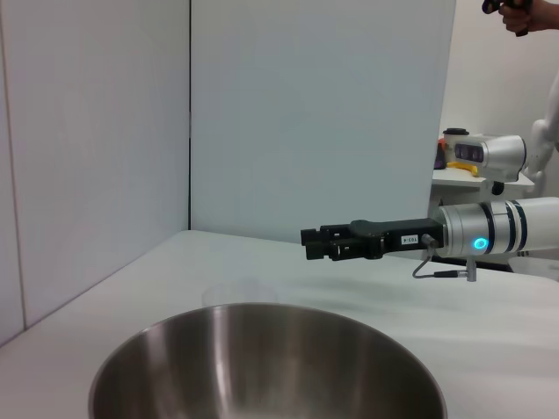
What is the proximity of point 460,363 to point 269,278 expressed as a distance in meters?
0.279

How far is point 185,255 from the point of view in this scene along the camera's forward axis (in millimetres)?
808

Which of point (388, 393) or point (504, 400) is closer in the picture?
point (388, 393)

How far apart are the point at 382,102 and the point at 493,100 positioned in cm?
172.6

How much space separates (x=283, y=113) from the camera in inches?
33.07

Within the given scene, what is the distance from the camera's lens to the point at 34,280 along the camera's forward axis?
1.875 feet

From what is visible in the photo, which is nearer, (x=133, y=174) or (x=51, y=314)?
(x=51, y=314)

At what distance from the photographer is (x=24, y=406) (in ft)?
1.473

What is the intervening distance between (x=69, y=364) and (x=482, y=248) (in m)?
0.427

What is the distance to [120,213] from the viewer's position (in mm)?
718

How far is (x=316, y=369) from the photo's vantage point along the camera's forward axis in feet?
1.358

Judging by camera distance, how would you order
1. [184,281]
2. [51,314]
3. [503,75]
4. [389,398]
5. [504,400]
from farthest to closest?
[503,75] > [184,281] > [51,314] > [504,400] > [389,398]

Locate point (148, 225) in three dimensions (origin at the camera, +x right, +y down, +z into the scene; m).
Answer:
(-0.196, 0.024, 0.799)

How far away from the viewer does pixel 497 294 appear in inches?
28.28

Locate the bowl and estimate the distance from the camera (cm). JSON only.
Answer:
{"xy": [240, 293], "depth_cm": 65.7}

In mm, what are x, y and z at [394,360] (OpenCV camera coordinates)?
(80, 106, 378)

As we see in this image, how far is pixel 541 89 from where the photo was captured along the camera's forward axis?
88.88 inches

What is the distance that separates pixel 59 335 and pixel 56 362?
53mm
